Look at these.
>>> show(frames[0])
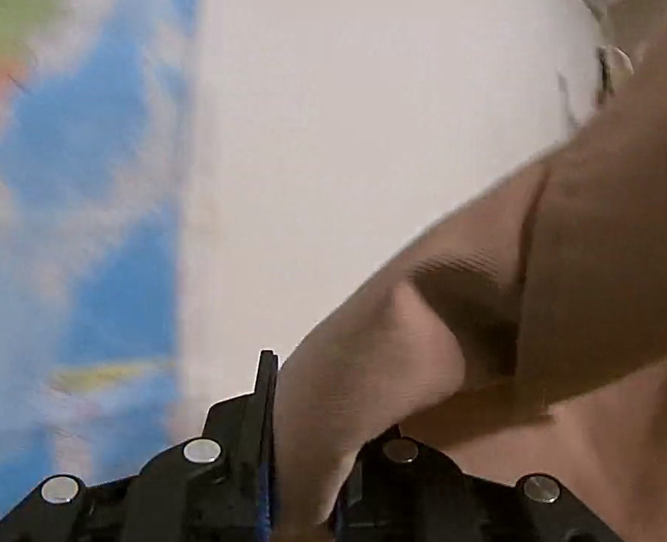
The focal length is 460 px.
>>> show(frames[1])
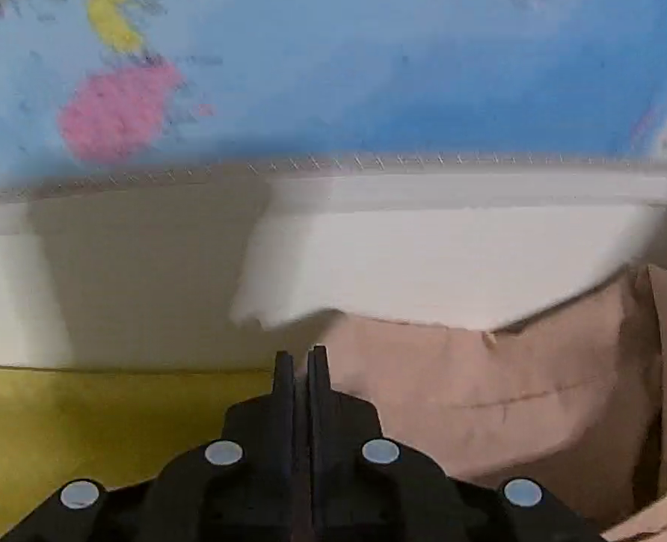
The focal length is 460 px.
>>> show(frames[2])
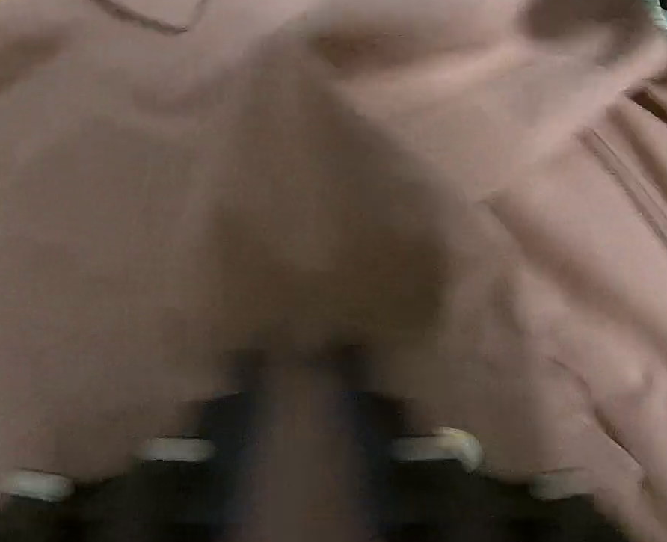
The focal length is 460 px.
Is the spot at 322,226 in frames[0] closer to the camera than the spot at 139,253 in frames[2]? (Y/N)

N.

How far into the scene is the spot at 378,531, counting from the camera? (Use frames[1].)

Roughly 6.6 centimetres.

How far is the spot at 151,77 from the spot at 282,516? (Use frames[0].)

Roughly 39.5 centimetres.

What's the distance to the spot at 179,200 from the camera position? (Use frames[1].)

Roughly 12.7 centimetres.

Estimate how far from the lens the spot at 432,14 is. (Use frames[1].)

Roughly 9.4 centimetres.

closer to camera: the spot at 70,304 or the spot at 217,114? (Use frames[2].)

The spot at 70,304.

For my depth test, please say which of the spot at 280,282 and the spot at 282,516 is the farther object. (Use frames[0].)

The spot at 280,282.

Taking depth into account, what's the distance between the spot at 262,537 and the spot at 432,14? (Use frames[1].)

Roughly 11.1 centimetres.

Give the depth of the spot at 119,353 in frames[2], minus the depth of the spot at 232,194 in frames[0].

-31.8 centimetres.

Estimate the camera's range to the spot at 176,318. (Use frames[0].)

Roughly 40.6 centimetres.

